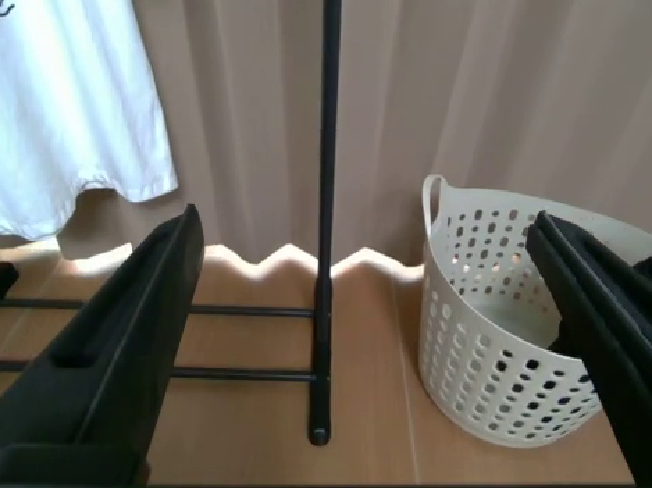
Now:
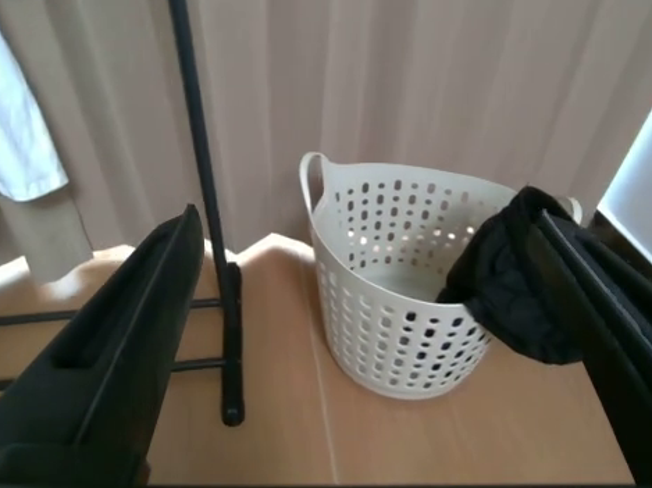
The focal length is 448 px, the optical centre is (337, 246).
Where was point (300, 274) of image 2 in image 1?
[392, 294]
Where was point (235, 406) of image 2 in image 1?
[323, 426]
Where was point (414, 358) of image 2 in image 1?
[524, 406]
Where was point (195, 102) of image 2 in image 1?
[329, 118]
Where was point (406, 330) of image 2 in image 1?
[523, 377]
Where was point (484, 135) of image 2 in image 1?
[609, 167]
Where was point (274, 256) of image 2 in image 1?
[364, 271]
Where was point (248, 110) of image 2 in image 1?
[362, 123]
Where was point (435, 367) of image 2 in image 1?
[545, 419]
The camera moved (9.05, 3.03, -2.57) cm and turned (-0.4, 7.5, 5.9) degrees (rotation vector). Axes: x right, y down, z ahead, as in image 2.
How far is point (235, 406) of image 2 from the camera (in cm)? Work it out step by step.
Same point in image 1: (323, 426)
Lens distortion: small
Corrected for the turn = (323, 426) rotated by (0.4, -7.5, -5.9) degrees = (283, 428)
Shift in x = 283 - 235 = 48 px
Pixels from centre = 283 - 337 = -54 px
Depth = (focal length · move right - pixels from centre · move ahead) / shift = (448 · 9.05 - (-54) · (-2.57)) / 48 = (4054.4 - 138.78) / 48 = 3915.62 / 48 = 81.6 cm
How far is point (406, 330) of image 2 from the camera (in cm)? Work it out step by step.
Same point in image 1: (523, 377)
Lens distortion: small
Corrected for the turn = (523, 377) rotated by (0.4, -7.5, -5.9) degrees = (469, 352)
Shift in x = 469 - 406 = 63 px
Pixels from centre = 469 - 337 = 132 px
Depth = (focal length · move right - pixels from centre · move ahead) / shift = (448 · 9.05 - 132 · (-2.57)) / 63 = (4054.4 - (-339.24)) / 63 = 4393.64 / 63 = 69.7 cm
